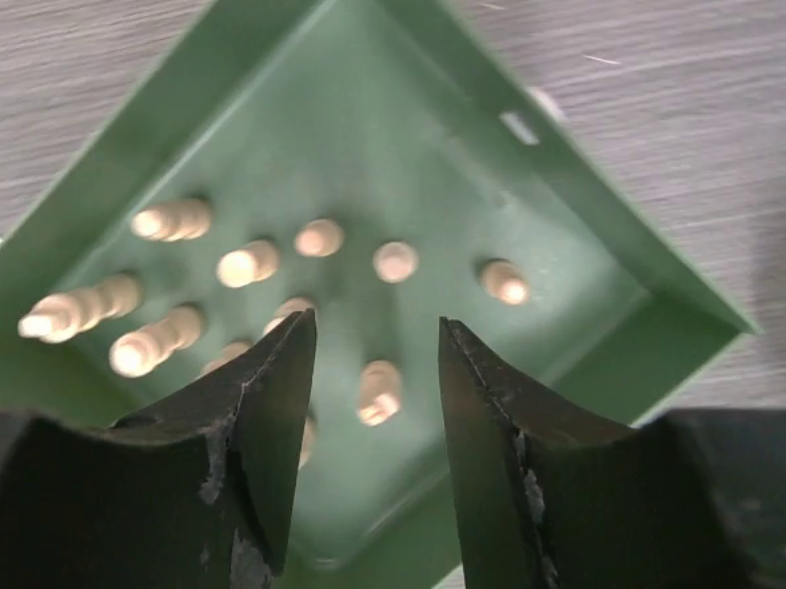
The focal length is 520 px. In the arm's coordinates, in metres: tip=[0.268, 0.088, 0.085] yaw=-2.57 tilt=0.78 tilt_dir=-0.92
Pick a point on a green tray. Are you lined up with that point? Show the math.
Green tray: pixel (326, 94)
Spot straight below the gripper: (389, 294)
Gap right in the image ≈ -0.026 m
Gap up in the image ≈ 0.080 m
Image right, in the arm's axes = (cos(yaw), sin(yaw)) = (cos(-2.57), sin(-2.57)) = (-0.841, -0.541)
Image up, in the arm's axes = (-sin(yaw), cos(yaw)) = (0.541, -0.841)
Move = gap right × image right + gap up × image up = -0.026 × (-0.841, -0.541) + 0.080 × (0.541, -0.841) = (0.065, -0.053) m
Target = tip + move = (0.268, 0.088) + (0.065, -0.053) = (0.333, 0.035) m
Length of the move = √(0.065² + (-0.053)²) = 0.084 m
Lined up (within 0.02 m)? 0.084 ≥ 0.02, so no
